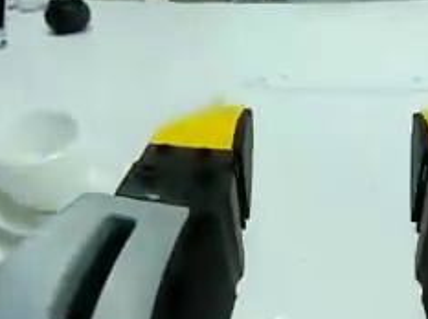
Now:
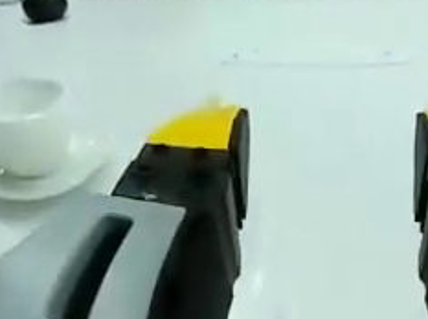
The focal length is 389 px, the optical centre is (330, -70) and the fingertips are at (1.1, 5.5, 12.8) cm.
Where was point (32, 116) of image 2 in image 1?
[50, 156]
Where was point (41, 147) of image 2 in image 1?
[59, 185]
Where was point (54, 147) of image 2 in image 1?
[72, 183]
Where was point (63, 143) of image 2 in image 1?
[81, 178]
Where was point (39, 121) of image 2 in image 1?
[57, 161]
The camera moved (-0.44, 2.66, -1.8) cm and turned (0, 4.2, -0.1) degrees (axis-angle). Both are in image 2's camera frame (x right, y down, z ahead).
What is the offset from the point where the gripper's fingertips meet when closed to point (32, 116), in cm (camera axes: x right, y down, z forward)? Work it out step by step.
Same point in image 1: (50, 156)
Lens distortion: too large to triangulate
Depth: about 19.0 cm
Right of the camera: about -21.1 cm
Down from the camera: about 13.2 cm
Offset = (right, down, depth) - fingertips = (-21.1, 13.2, 19.0) - (1.1, 5.5, 12.8) = (-22.2, 7.7, 6.2) cm
Between the fingers? no
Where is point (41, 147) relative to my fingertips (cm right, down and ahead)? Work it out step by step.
Same point in image 1: (59, 185)
Lens distortion: too large to triangulate
Depth: about 19.2 cm
Right of the camera: about -21.3 cm
Down from the camera: about 16.0 cm
Offset = (right, down, depth) - fingertips = (-21.3, 16.0, 19.2) - (1.1, 5.5, 12.8) = (-22.4, 10.5, 6.4) cm
Between the fingers? no
